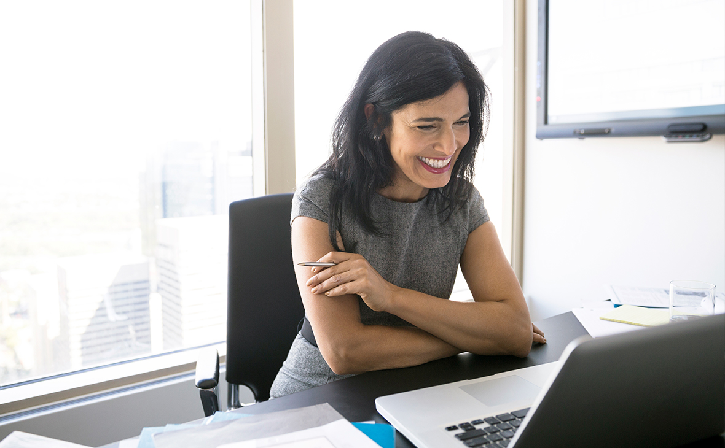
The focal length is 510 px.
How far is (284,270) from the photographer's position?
54.7 inches

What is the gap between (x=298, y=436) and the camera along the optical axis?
669 millimetres

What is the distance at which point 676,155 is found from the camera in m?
2.19

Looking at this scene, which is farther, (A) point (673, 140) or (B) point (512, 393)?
(A) point (673, 140)

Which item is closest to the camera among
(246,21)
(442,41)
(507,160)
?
(442,41)

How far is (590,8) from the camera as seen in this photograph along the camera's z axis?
2412mm

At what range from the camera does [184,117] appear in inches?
76.5

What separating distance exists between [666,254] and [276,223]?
1824 millimetres

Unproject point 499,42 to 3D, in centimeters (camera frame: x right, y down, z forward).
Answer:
(77, -102, 288)

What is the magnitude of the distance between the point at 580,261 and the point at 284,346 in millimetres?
1819

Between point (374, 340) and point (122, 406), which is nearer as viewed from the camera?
point (374, 340)

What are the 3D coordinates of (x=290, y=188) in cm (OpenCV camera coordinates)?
(-30, -15, 215)

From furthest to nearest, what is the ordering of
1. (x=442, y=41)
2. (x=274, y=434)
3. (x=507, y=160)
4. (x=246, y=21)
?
(x=507, y=160)
(x=246, y=21)
(x=442, y=41)
(x=274, y=434)

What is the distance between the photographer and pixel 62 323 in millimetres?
1732

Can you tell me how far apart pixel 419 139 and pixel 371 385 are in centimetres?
58

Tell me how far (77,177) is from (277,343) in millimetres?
936

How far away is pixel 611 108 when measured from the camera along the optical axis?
7.79 feet

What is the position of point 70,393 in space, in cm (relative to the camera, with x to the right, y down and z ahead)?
(-97, 56, 170)

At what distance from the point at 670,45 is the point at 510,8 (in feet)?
3.01

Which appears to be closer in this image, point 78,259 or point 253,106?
point 78,259

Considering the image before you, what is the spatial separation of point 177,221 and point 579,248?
1946 mm

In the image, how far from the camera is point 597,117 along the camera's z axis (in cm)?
241

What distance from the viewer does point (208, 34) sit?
6.49 feet
